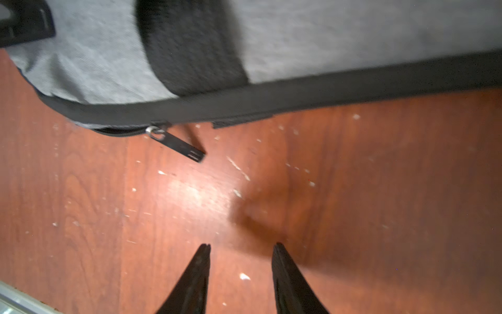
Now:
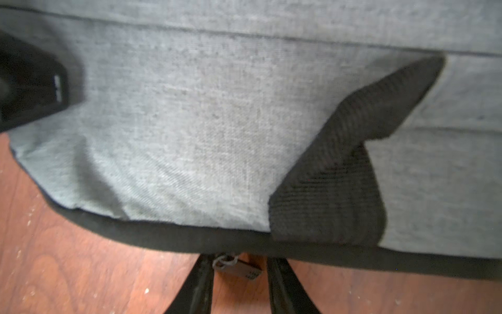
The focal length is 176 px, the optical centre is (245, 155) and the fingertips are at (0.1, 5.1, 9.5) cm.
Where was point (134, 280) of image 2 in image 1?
[124, 183]
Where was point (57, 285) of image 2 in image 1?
[81, 195]
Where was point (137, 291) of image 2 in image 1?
[128, 191]
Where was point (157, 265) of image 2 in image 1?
[136, 169]
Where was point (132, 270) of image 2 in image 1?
[121, 175]
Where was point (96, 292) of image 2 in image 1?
[104, 195]
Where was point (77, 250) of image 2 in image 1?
[86, 168]
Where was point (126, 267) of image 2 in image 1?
[117, 174]
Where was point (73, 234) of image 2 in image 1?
[81, 157]
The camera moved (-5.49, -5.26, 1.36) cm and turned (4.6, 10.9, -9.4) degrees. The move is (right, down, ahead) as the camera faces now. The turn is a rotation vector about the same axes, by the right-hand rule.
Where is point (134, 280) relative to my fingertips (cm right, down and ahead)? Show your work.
Same point in image 1: (124, 183)
Lens distortion: small
Corrected for the turn = (124, 183) rotated by (-4.6, -10.9, 9.4) degrees = (59, 177)
Disparity in y = 177 - 280 = -103 px
Pixels from centre = 177 - 155 = 22 px
Depth = (focal length × move down - pixels from centre × move ahead) / disparity = (176 × (-5.26) - 22 × 1.36) / (-103) = (-925.76 - 29.92) / (-103) = -955.68 / (-103) = 9.3 cm
Right of the camera ≈ -5.8 cm
Down from the camera ≈ 6.2 cm
Offset = (right, down, depth) - fingertips = (-5.8, 6.2, 9.3) - (0.1, 5.1, 9.5) = (-5.9, 1.1, -0.2) cm
Between the fingers? no
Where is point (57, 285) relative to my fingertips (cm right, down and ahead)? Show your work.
Same point in image 1: (81, 195)
Lens distortion: small
Corrected for the turn = (81, 195) rotated by (-4.6, -10.9, 9.4) degrees = (-8, 184)
Disparity in y = 184 - 285 = -101 px
Pixels from centre = 184 - 155 = 29 px
Depth = (focal length × move down - pixels from centre × move ahead) / disparity = (176 × (-5.26) - 29 × 1.36) / (-101) = (-925.76 - 39.44) / (-101) = -965.2 / (-101) = 9.6 cm
Right of the camera ≈ -10.3 cm
Down from the camera ≈ 6.6 cm
Offset = (right, down, depth) - fingertips = (-10.3, 6.6, 9.6) - (0.1, 5.1, 9.5) = (-10.4, 1.5, 0.1) cm
Between the fingers? no
